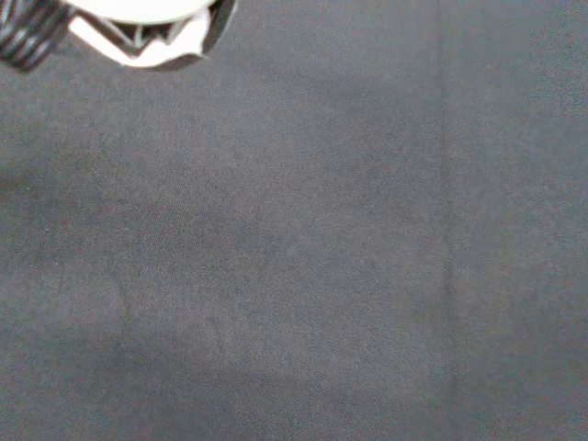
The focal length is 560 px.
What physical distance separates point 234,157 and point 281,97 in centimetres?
4.7

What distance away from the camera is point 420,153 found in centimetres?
27.3

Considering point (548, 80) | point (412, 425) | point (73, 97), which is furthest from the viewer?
point (548, 80)

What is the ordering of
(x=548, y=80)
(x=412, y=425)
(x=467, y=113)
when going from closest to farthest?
(x=412, y=425) < (x=467, y=113) < (x=548, y=80)

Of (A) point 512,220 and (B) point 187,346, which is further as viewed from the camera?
(A) point 512,220

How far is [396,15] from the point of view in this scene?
333 millimetres

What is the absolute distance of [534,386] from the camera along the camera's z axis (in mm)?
216

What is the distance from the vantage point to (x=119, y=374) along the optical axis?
0.625 feet

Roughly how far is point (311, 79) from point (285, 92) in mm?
18

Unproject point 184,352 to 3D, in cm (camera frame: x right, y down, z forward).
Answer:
(-4.0, 4.6, 19.8)

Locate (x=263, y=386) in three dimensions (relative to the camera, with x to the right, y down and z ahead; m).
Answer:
(-0.012, 0.058, 0.197)

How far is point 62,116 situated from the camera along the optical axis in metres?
0.247

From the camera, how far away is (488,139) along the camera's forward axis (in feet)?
0.944

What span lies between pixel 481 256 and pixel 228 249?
11.0 cm

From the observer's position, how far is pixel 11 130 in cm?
23.8

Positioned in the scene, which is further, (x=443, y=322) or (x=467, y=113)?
(x=467, y=113)

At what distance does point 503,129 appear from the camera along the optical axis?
29.4cm

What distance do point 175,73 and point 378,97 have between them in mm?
102

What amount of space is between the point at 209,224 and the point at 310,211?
4.4 centimetres

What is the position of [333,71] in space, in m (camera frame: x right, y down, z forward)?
(0.019, -0.079, 0.296)

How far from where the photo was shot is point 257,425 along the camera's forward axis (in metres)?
0.189

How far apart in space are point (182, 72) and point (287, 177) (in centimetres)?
7.8
